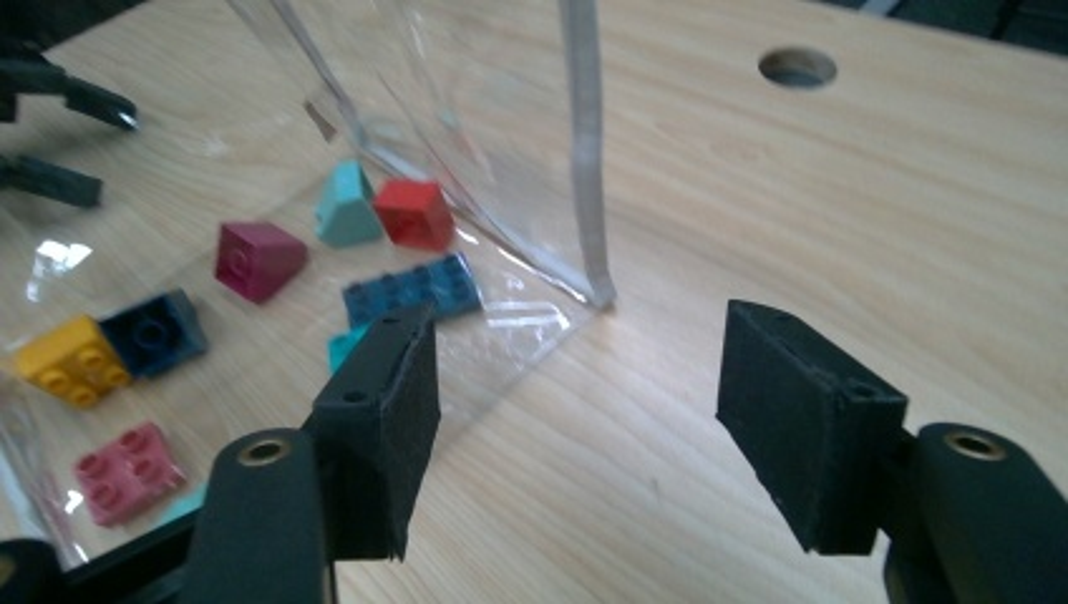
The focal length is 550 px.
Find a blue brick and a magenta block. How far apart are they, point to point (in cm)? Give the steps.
Blue brick: at (154, 333), depth ~ 26.4 cm
Magenta block: at (260, 257), depth ~ 27.3 cm
Offset in the image plane ~ 6.0 cm
Depth offset = 27.3 - 26.4 = 0.9 cm
Distance = sqrt(offset in the image plane**2 + depth offset**2) = sqrt(6.0**2 + 0.9**2) = 6.1 cm
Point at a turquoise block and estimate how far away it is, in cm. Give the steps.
Pixel: (346, 217)
Edge pixels: (335, 166), (352, 242)
Span in the image = sqrt((352 - 335)**2 + (242 - 166)**2) = 78 px
True span ~ 4.1 cm
Depth = focal length * true span / span in the image = 550 * 4.1 / 78 = 28.9 cm
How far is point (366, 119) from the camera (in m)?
0.334
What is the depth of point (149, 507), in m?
0.227
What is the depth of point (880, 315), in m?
0.249
